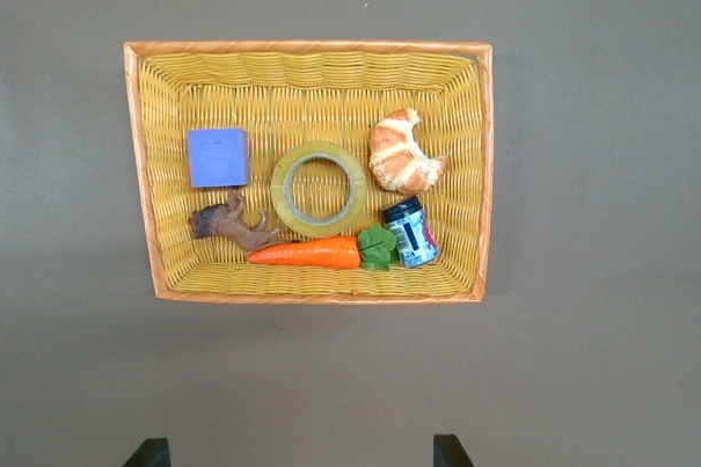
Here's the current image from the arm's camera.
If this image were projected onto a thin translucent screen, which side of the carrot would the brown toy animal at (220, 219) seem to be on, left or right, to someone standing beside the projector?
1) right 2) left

2

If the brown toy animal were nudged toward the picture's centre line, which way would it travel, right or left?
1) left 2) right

2

